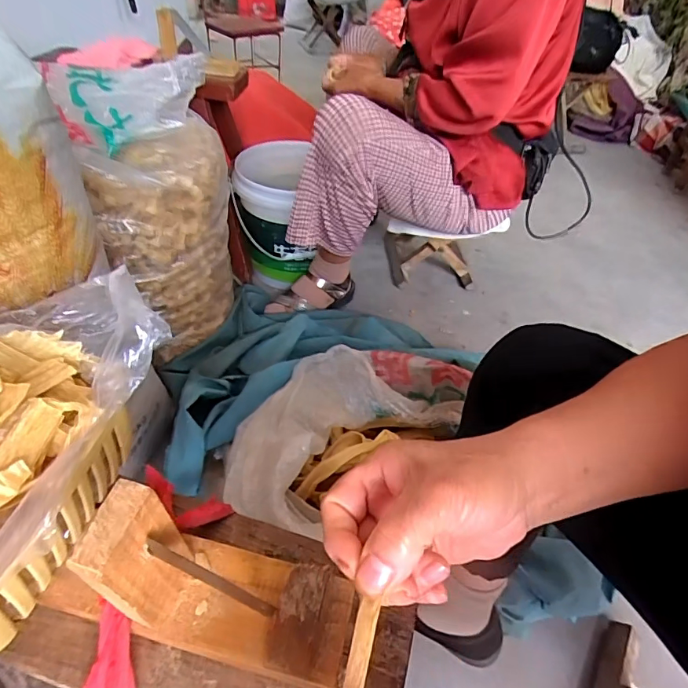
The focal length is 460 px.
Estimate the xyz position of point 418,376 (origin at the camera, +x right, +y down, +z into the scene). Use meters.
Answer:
(0.104, 0.046, 0.642)

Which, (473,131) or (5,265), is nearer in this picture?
(5,265)

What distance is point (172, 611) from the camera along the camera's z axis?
0.276 metres

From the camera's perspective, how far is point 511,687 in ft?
1.869

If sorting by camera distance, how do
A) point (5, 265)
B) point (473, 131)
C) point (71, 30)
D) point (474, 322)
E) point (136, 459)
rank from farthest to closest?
point (71, 30) → point (474, 322) → point (473, 131) → point (136, 459) → point (5, 265)

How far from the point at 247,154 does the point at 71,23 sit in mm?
867

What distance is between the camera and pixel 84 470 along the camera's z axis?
0.277m

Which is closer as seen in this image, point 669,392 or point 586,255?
point 669,392

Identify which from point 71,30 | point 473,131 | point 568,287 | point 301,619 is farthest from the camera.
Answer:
point 71,30

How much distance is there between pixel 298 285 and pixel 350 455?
1.564 feet

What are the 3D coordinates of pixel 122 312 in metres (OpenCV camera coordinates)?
(-0.149, -0.021, 0.306)

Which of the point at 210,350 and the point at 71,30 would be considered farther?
the point at 71,30

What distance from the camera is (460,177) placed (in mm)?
837

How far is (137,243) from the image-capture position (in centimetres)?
68.5

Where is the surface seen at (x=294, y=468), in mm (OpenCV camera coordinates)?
(-53, 133, 488)

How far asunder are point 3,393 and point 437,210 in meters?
0.776

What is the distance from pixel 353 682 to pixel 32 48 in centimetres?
188.3

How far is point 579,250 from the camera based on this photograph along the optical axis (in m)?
1.266

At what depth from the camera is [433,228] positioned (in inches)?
37.06

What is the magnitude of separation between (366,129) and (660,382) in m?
0.558

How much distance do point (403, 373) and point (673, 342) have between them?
0.371 meters

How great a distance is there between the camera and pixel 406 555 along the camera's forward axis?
20.0 centimetres

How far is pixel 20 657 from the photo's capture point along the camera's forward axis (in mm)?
274
